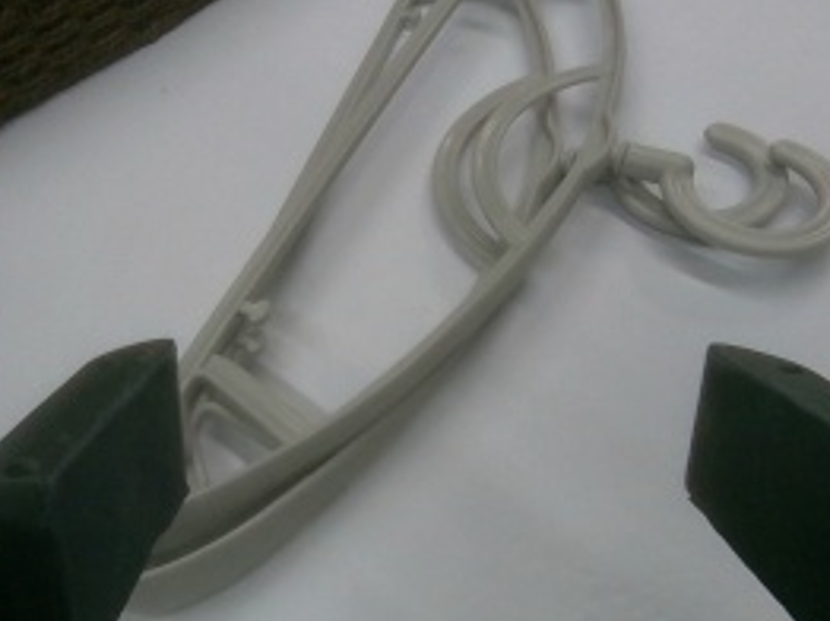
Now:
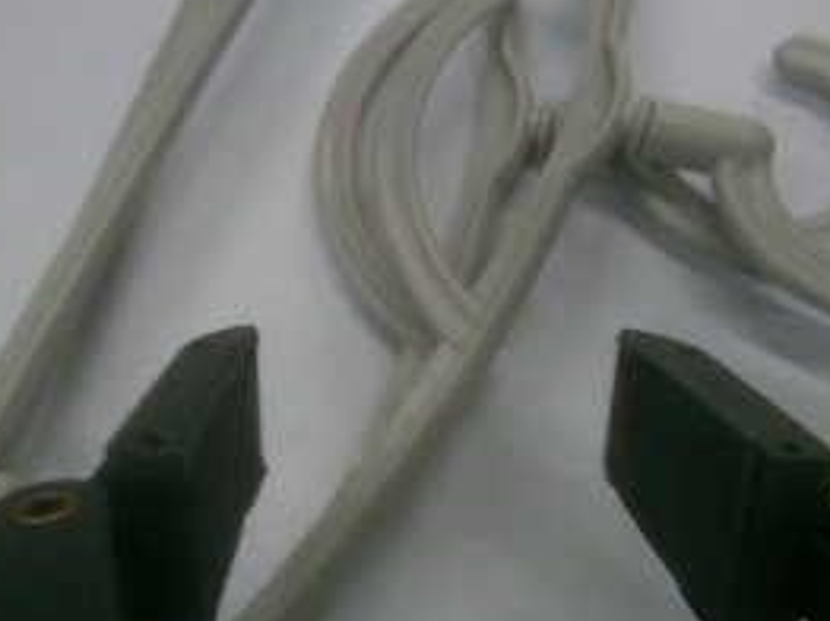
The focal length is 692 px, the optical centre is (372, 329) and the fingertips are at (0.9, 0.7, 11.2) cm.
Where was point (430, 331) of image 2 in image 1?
[501, 247]
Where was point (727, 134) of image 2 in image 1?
[668, 160]
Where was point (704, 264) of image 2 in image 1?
[661, 236]
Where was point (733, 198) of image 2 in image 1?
[671, 191]
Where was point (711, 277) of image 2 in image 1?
[665, 243]
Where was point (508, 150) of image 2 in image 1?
[547, 171]
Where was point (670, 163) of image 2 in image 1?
[638, 176]
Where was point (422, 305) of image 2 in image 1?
[497, 238]
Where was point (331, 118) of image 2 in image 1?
[442, 155]
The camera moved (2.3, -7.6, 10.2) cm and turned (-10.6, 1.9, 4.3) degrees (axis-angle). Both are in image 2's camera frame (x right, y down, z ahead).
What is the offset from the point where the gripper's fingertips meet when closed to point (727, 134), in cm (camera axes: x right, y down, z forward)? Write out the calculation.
Match in image 1: (668, 160)
Lens distortion: small
Without the rotation = (668, 160) rotated by (10.6, -1.9, -4.3) degrees = (641, -3)
Disparity in y = -3 − 134 = -137 px
Pixels from centre = -3 − 329 = -332 px
Depth = (focal length × move down − pixels from centre × move ahead) ÷ disparity = (692 × (-7.6) − (-332) × 10.2) ÷ (-137) = (-5259.2 − (-3386.4)) ÷ (-137) = -1872.8 ÷ (-137) = 13.7 cm
Right of the camera = (x − centre x) × depth ÷ focal length = (727 − 372) × 13.7 ÷ 692 = 7.0 cm
Down from the camera = (y − centre y) × depth ÷ focal length = (134 − 329) × 13.7 ÷ 692 = -3.9 cm
From the fingertips = (right, down, depth) − fingertips = (7.0, -3.9, 13.7) − (0.9, 0.7, 11.2) = (6.1, -4.6, 2.5) cm
If I closed now, would that point be between the fingertips? no
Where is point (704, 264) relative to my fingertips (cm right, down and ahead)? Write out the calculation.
Match in image 1: (661, 236)
Lens distortion: small
Without the rotation = (661, 236) rotated by (10.6, -1.9, -4.3) degrees = (634, 81)
Disparity in y = 81 − 264 = -183 px
Pixels from centre = 81 − 329 = -248 px
Depth = (focal length × move down − pixels from centre × move ahead) ÷ disparity = (692 × (-7.6) − (-248) × 10.2) ÷ (-183) = (-5259.2 − (-2529.6)) ÷ (-183) = -2729.6 ÷ (-183) = 14.9 cm
Right of the camera = (x − centre x) × depth ÷ focal length = (704 − 372) × 14.9 ÷ 692 = 7.1 cm
Down from the camera = (y − centre y) × depth ÷ focal length = (264 − 329) × 14.9 ÷ 692 = -1.4 cm
From the fingertips = (right, down, depth) − fingertips = (7.1, -1.4, 14.9) − (0.9, 0.7, 11.2) = (6.2, -2.1, 3.7) cm
If I closed now, would that point be between the fingertips? no
